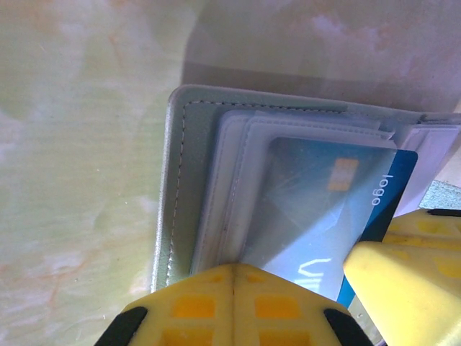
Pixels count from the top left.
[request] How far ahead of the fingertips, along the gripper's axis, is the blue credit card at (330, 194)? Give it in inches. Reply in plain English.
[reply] Ignoring sideways offset, the blue credit card at (330, 194) is ahead of the fingertips along the tool axis by 0.4in.
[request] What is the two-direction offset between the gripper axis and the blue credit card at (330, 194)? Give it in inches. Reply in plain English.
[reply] The sideways and vertical offset from the gripper's axis to the blue credit card at (330, 194) is 1.2in to the right and 0.8in up.
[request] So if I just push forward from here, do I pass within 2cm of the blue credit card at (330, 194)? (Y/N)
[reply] N.
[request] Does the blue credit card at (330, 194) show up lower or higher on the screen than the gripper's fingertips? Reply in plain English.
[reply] The blue credit card at (330, 194) is higher in the shot.
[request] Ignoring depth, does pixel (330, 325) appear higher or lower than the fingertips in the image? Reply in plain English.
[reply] In the image, pixel (330, 325) appears lower than the fingertips.
